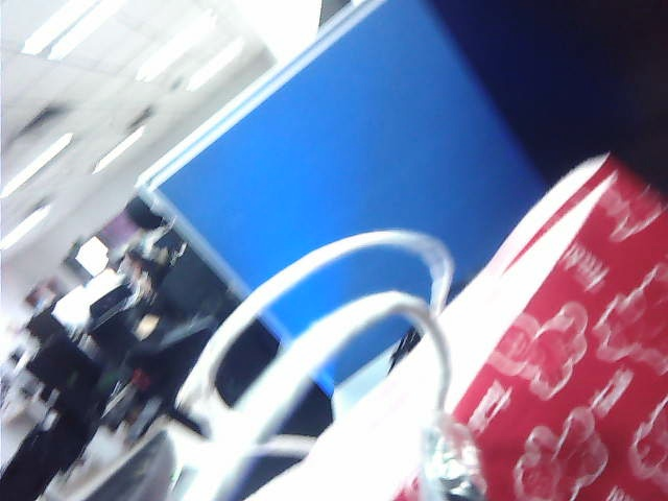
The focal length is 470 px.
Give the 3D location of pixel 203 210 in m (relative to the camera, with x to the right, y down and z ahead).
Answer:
(-0.208, -0.059, 0.720)

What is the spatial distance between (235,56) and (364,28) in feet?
18.225

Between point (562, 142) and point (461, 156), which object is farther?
point (461, 156)

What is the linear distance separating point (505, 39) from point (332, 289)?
48.2 centimetres

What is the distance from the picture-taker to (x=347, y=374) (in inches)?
31.91

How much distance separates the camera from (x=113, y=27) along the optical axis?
13.450 ft

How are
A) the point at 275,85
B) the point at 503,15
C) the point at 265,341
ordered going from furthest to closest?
the point at 265,341 → the point at 275,85 → the point at 503,15

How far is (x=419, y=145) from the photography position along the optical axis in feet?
2.359

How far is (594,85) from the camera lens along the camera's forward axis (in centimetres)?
32.9

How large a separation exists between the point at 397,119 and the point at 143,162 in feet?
18.749

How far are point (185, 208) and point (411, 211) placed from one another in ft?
1.139

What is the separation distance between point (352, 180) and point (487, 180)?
0.212 m

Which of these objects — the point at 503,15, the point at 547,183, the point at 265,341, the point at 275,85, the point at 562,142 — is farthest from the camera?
the point at 265,341

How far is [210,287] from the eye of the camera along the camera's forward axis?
1569mm

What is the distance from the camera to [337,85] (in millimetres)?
688

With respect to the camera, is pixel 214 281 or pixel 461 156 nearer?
pixel 461 156

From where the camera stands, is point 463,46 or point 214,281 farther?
point 214,281

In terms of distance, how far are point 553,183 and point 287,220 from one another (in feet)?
1.297

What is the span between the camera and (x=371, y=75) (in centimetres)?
68.8

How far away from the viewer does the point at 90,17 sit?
12.352 ft

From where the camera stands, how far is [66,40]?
3.805 meters

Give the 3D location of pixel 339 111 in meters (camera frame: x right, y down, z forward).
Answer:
(-0.001, -0.203, 0.698)

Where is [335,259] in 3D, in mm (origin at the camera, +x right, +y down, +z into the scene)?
(-7, 17, 760)
